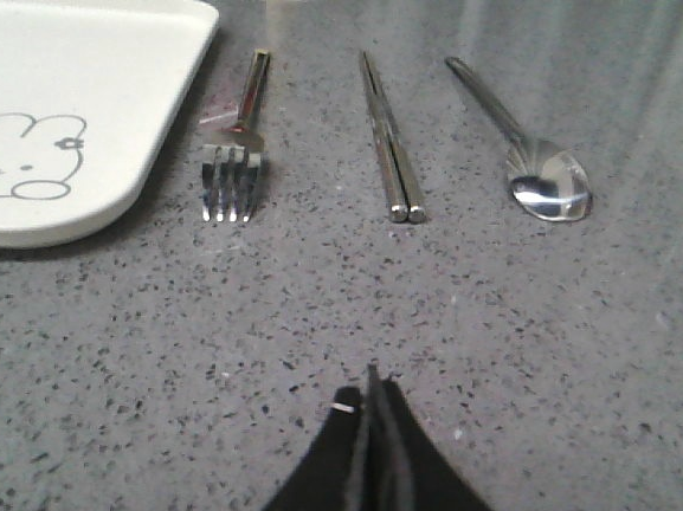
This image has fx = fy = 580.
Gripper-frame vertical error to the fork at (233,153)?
Should be 3.3cm up.

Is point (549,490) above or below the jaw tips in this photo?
In the photo, point (549,490) is below the jaw tips.

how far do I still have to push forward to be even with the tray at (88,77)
About 22.2cm along the axis.

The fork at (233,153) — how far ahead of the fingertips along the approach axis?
Still 13.7cm.

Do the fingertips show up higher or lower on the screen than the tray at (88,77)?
The fingertips are lower in the picture.

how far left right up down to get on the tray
14.6cm left and 5.8cm up, then it's aligned.

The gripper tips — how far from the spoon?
About 16.6cm.

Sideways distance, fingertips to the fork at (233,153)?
Should be 5.4cm left.

